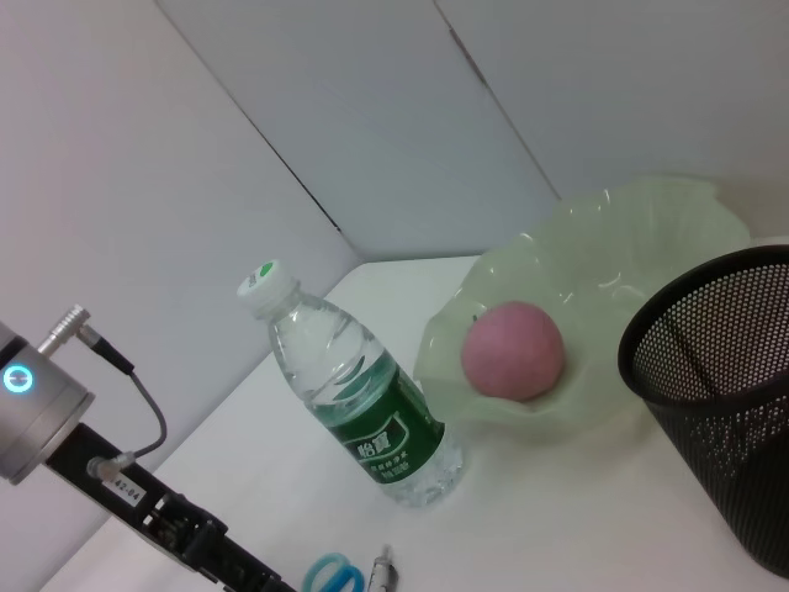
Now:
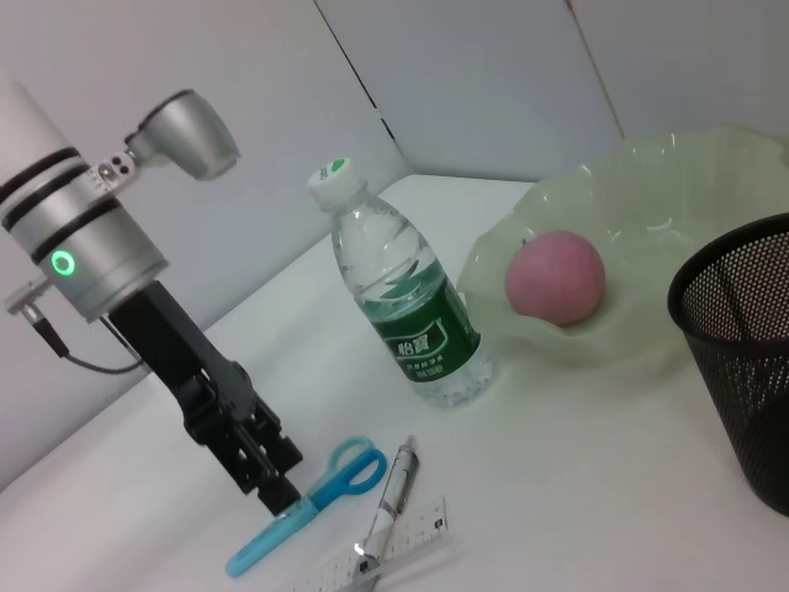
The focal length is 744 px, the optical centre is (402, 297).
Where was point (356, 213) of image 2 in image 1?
[293, 316]
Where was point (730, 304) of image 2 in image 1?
[687, 357]
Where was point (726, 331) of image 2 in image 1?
[689, 387]
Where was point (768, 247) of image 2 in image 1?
[715, 292]
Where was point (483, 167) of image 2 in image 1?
[429, 246]
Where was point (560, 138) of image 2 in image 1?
[497, 209]
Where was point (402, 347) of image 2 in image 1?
[362, 449]
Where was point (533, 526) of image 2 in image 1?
out of view
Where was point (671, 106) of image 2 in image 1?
[598, 163]
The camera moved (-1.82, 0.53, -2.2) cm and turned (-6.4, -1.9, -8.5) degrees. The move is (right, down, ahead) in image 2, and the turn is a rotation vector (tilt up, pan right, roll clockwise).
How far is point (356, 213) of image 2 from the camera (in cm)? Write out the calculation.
Same point in image 1: (293, 316)
Lens distortion: small
With the camera's turn undone = (293, 316) rotated by (6.4, 1.9, 8.5) degrees = (322, 219)
Disparity in x = 322 − 356 = -34 px
Pixels from centre = 322 − 402 = -80 px
Depth = (focal length × move right − pixels from centre × move ahead) ÷ disparity = (744 × (-1.82) − (-80) × (-2.2)) ÷ (-34) = (-1354.08 − 176) ÷ (-34) = -1530.08 ÷ (-34) = 45.0 cm
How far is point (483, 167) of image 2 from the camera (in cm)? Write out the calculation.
Same point in image 1: (429, 246)
Lens distortion: small
With the camera's turn undone = (429, 246) rotated by (6.4, 1.9, 8.5) degrees = (468, 168)
Disparity in x = 468 − 483 = -15 px
Pixels from centre = 468 − 402 = 66 px
Depth = (focal length × move right − pixels from centre × move ahead) ÷ disparity = (744 × (-1.82) − 66 × (-2.2)) ÷ (-15) = (-1354.08 − (-145.2)) ÷ (-15) = -1208.88 ÷ (-15) = 80.6 cm
